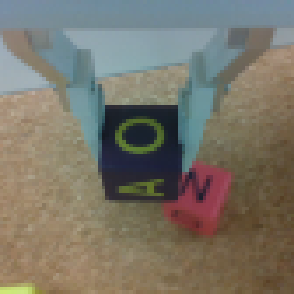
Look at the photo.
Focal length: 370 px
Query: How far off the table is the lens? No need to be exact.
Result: 25 cm
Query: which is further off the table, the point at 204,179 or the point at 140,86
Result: the point at 204,179
